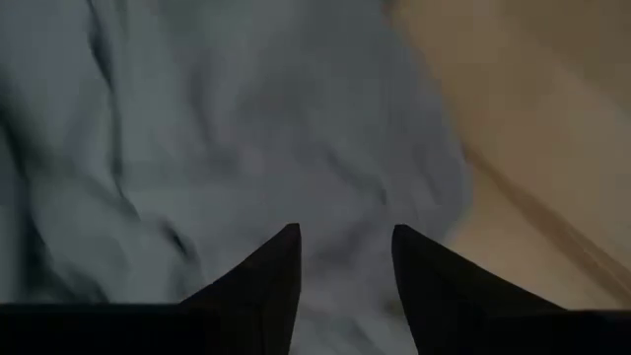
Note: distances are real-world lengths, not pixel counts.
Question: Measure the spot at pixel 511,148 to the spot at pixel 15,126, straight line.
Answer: Approx. 293 mm.

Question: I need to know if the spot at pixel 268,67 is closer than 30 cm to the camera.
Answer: Yes.

